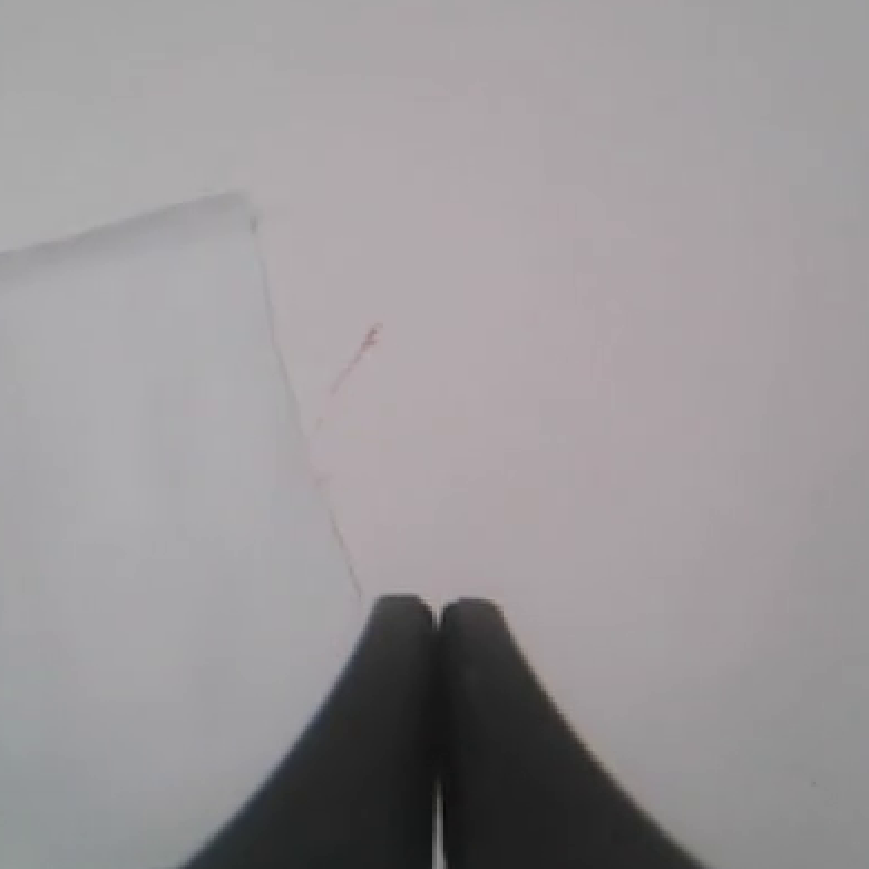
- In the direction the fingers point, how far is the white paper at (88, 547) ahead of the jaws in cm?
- Around 12.3cm
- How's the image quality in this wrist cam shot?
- It's soft and a bit blurry, with dull, low-contrast lighting.
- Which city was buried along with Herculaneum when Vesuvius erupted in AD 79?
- Pompeii was buried in that eruption.
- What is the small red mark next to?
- The right edge of the white sheet
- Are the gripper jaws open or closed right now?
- They look closed, or very nearly so, with the tips almost touching.
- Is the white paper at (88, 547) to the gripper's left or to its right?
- Left
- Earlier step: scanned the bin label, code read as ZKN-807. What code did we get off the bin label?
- ZKN-807
